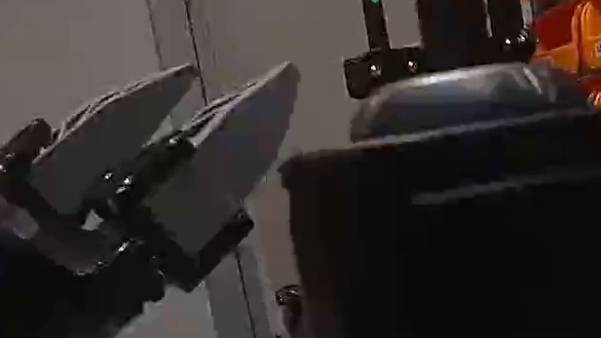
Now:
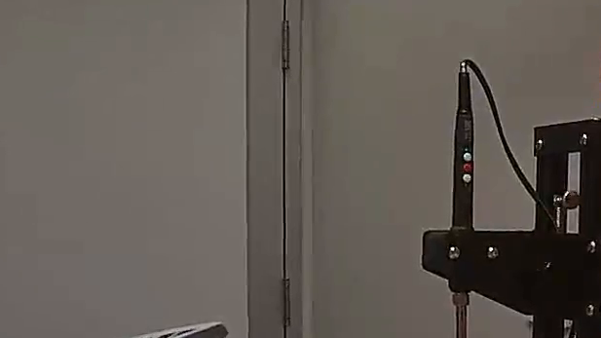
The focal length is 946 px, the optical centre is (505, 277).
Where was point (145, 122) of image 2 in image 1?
[57, 79]
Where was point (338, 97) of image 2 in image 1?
[244, 17]
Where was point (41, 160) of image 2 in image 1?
out of view
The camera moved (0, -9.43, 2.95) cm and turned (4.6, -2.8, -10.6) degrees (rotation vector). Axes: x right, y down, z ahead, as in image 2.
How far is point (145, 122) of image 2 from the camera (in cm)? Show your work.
In image 1: (57, 79)
Lens distortion: too large to triangulate
Depth ~ 220.5 cm
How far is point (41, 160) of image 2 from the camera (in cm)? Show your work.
In image 1: out of view, so can't triangulate
Depth ~ 211.4 cm
